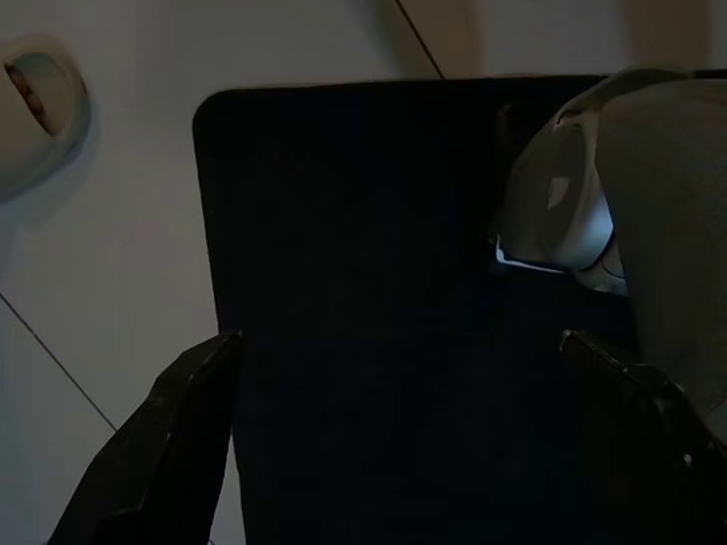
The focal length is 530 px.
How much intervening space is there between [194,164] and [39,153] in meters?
0.139

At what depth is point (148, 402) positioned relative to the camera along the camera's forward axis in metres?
0.080

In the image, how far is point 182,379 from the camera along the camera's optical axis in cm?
8.4

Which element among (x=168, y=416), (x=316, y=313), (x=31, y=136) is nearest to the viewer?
(x=168, y=416)

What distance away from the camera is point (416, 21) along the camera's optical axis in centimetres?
52.2

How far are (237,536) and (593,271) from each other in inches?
22.51

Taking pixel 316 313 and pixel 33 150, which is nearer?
pixel 33 150

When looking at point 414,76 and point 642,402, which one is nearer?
point 642,402

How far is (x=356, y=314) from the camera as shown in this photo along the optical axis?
1.927 ft

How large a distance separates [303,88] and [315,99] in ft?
0.050

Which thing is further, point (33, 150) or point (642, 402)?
point (33, 150)

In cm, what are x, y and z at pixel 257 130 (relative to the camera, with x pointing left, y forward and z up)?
(10.6, 53.3, 14.1)

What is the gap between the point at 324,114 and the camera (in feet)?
1.756

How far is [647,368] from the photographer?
0.278ft

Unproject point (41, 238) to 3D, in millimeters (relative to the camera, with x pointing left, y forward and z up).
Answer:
(329, 538, 35)

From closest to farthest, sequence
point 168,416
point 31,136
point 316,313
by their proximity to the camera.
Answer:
point 168,416 → point 31,136 → point 316,313

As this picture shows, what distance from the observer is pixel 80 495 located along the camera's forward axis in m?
0.067

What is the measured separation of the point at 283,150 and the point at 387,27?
15.7cm

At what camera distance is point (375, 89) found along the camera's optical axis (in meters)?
0.533

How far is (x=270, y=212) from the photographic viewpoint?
1.818 ft

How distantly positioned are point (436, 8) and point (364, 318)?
0.324 m

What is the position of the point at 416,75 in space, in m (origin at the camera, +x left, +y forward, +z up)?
(-0.053, 0.533, 0.197)

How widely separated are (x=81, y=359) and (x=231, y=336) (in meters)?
0.554
